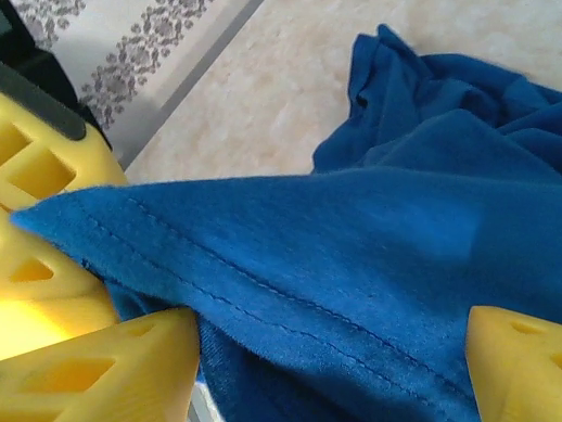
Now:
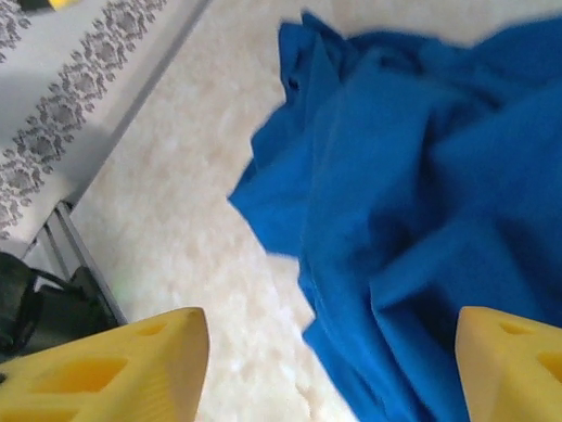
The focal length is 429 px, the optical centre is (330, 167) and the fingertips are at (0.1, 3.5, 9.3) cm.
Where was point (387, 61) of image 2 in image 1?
[470, 98]
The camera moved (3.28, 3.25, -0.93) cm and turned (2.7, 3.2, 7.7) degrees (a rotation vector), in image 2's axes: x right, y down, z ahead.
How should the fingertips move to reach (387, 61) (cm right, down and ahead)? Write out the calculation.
In image 1: (470, 98)
Lens distortion: small
With the camera's turn undone = (470, 98) rotated by (-2.7, -3.2, -7.7) degrees = (434, 103)
Disparity in x = 434 - 387 = 47 px
Pixels from centre = 434 - 330 = 104 px
Depth = (focal length * move right - pixels from centre * move ahead) / disparity = (429 * 3.28 - 104 * (-0.93)) / 47 = (1407.12 - (-96.72)) / 47 = 1503.84 / 47 = 32.0 cm
Right of the camera = (x - centre x) * depth / focal length = (387 - 330) * 32.0 / 429 = 4.3 cm
Down from the camera = (y - centre y) * depth / focal length = (61 - 167) * 32.0 / 429 = -7.9 cm
Offset = (right, down, depth) - fingertips = (4.3, -7.9, 32.0) - (0.1, 3.5, 9.3) = (4.2, -11.4, 22.7) cm
Between the fingers? no
